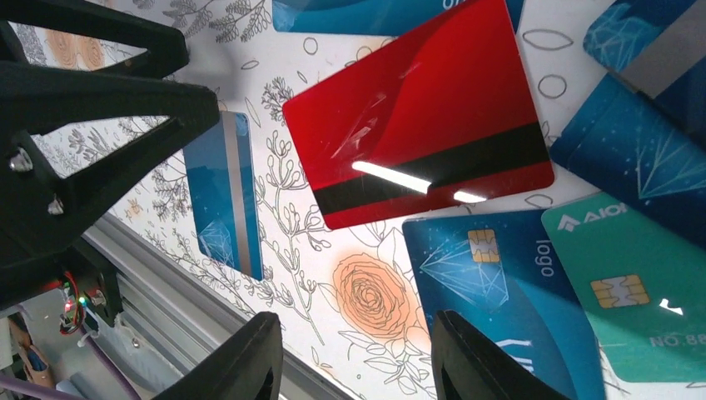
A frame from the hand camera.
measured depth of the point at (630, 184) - 3.3 in
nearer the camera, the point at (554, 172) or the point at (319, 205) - the point at (554, 172)
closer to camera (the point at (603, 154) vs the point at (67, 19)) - the point at (603, 154)
